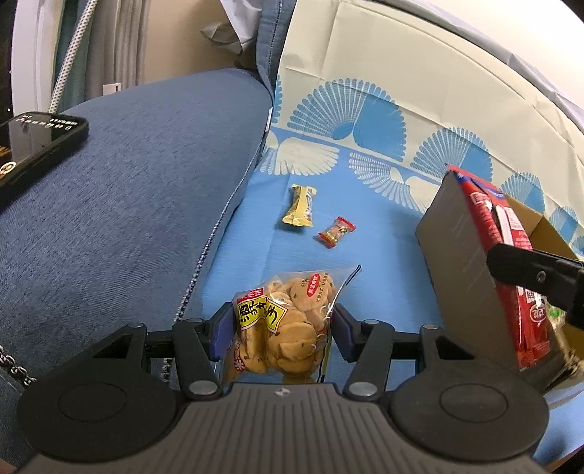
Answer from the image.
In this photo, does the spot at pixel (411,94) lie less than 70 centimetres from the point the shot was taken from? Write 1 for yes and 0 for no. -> 1
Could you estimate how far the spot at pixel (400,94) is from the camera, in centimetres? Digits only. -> 51.3
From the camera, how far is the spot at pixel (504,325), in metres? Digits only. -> 0.184
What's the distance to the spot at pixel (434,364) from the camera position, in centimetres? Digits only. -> 6.2
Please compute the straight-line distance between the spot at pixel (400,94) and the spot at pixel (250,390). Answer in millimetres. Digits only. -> 652
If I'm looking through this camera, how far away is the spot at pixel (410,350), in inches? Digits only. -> 3.2
